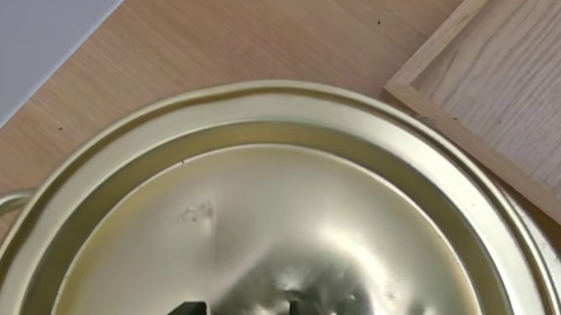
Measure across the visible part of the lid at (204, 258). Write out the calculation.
Physical size ≈ 15.7 cm
Edge pixels: (10, 233), (545, 302)
Size in pixels = √((545 − 10)² + (302 − 233)²) = 539 px
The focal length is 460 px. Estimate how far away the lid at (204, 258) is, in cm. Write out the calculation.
Distance = focal length × physical size ÷ size in pixels = 460 × 15.7 ÷ 539 = 13.4 cm
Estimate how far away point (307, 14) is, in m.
0.230
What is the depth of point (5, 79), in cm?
24.3
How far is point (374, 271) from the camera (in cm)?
13.6
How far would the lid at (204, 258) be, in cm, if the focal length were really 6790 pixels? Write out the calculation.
Distance = focal length × physical size ÷ size in pixels = 6790 × 15.7 ÷ 539 = 197.8 cm
